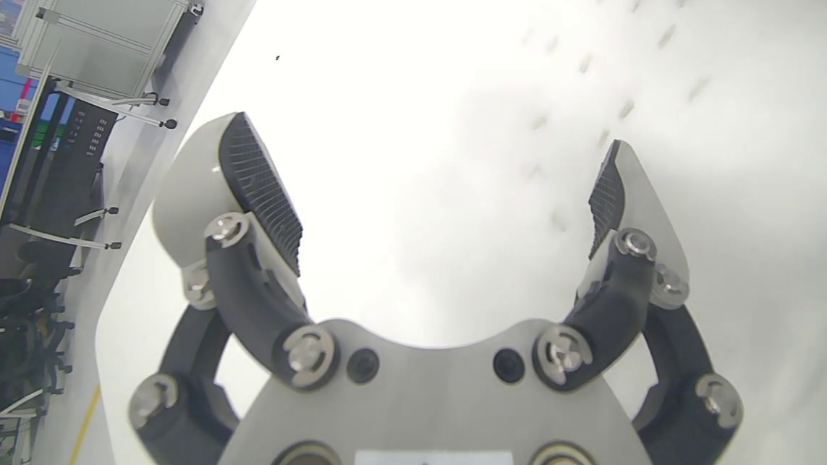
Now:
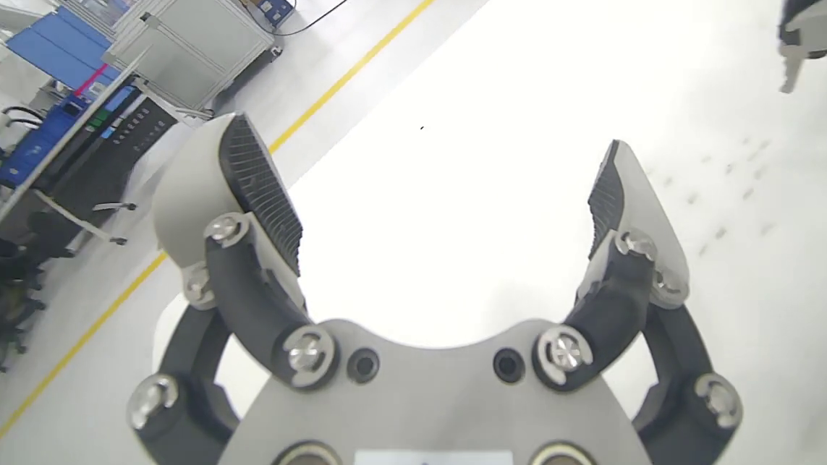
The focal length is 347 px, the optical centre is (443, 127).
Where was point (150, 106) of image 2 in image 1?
[84, 107]
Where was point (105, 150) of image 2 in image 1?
[60, 163]
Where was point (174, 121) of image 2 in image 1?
[115, 115]
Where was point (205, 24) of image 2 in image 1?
[108, 2]
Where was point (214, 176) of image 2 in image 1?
moved
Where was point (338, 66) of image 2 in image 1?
[264, 9]
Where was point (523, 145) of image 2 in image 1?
[374, 44]
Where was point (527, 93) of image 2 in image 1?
out of view
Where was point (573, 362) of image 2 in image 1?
on the gripper
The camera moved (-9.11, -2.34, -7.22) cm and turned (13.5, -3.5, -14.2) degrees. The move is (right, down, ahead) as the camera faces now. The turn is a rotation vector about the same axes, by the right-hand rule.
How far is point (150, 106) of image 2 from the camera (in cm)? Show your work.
Match in image 1: (84, 107)
Lens distortion: too large to triangulate
Depth ≈ 231.3 cm
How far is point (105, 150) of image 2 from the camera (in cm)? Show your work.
Match in image 1: (60, 163)
Lens distortion: too large to triangulate
Depth ≈ 227.4 cm
